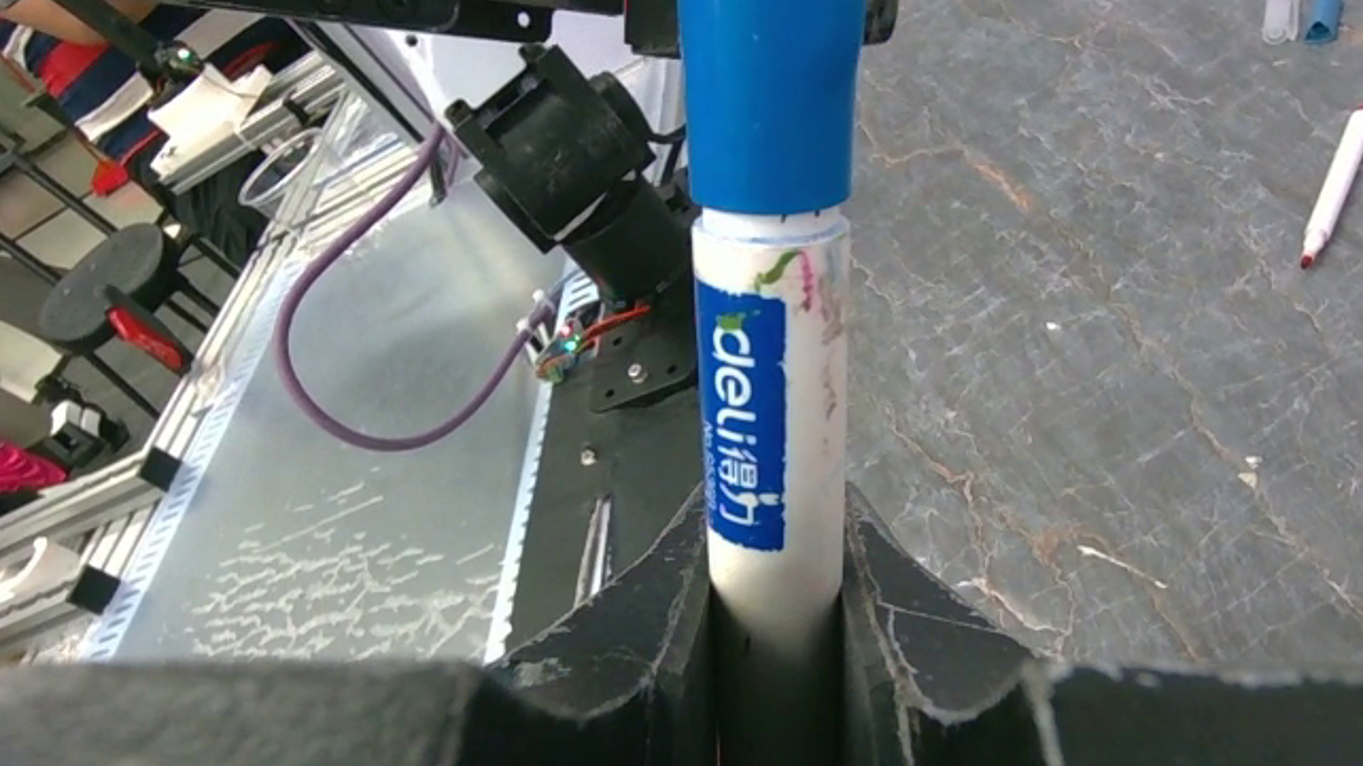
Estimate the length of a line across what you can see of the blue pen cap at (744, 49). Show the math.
True span ≈ 1.4 cm
Opposite edges: (680, 49), (860, 49)
Span in the image = 860 − 680 = 180 px
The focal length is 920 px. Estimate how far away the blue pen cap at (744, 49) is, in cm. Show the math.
Depth = focal length × true span / span in the image = 920 × 1.4 / 180 = 7.2 cm
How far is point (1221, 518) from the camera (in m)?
0.312
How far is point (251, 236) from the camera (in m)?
1.427
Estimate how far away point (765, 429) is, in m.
0.089
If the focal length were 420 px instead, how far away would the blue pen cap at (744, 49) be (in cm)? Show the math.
Depth = focal length × true span / span in the image = 420 × 1.4 / 180 = 3.3 cm
